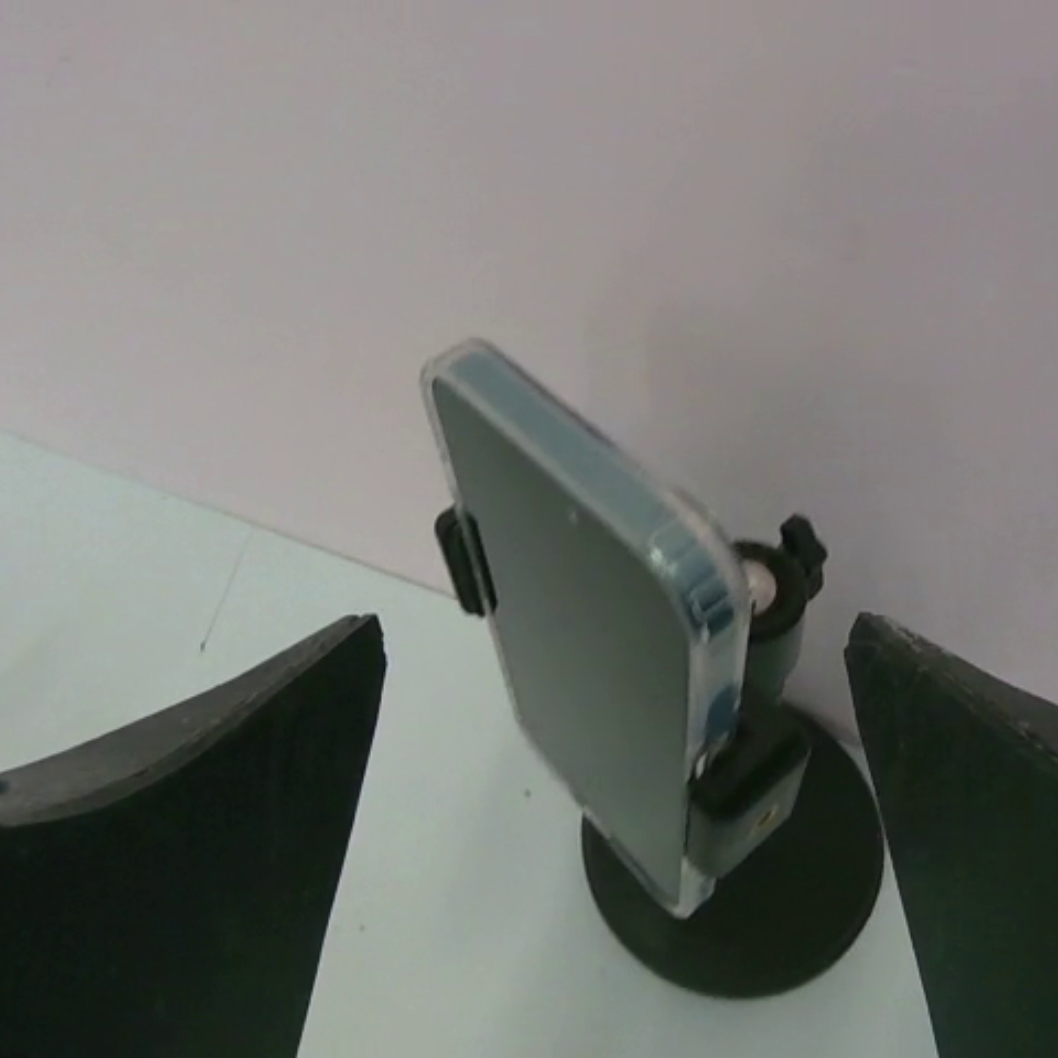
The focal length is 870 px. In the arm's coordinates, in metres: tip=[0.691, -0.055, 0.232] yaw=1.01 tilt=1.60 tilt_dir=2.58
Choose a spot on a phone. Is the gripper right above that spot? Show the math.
Phone: pixel (618, 611)
Spot straight below the gripper: (613, 632)
Error right in the picture ≈ 0.000 m
Error up in the picture ≈ 0.001 m
Picture right, in the arm's axes = (cos(yaw), sin(yaw)) = (cos(1.01), sin(1.01)) = (0.532, 0.847)
Picture up, in the arm's axes = (-sin(yaw), cos(yaw)) = (-0.847, 0.532)
Move = error right * picture right + error up * picture up = 0.000 * (0.532, 0.847) + 0.001 * (-0.847, 0.532) = (-0.001, 0.001) m
Goal = tip + move = (0.691, -0.055) + (-0.001, 0.001) = (0.690, -0.054) m
Distance to move = sqrt((-0.001)^2 + 0.001^2) = 0.001 m
Lined up (within 0.02 m)? 0.001 < 0.02, so yes
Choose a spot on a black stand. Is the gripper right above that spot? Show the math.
Black stand: pixel (783, 915)
Spot straight below the gripper: (613, 632)
Error right in the picture ≈ 0.054 m
Error up in the picture ≈ 0.012 m, after correcting for the viewing angle (in raw pixels, the point is below the landing spot)
Picture right, in the arm's axes = (cos(yaw), sin(yaw)) = (cos(1.01), sin(1.01)) = (0.532, 0.847)
Picture up, in the arm's axes = (-sin(yaw), cos(yaw)) = (-0.847, 0.532)
Move = error right * picture right + error up * picture up = 0.054 * (0.532, 0.847) + 0.012 * (-0.847, 0.532) = (0.019, 0.052) m
Goal = tip + move = (0.691, -0.055) + (0.019, 0.052) = (0.710, -0.003) m
Distance to move = sqrt(0.019^2 + 0.052^2) = 0.055 m
Lined up (within 0.02 m)? 0.055 >= 0.02, so no
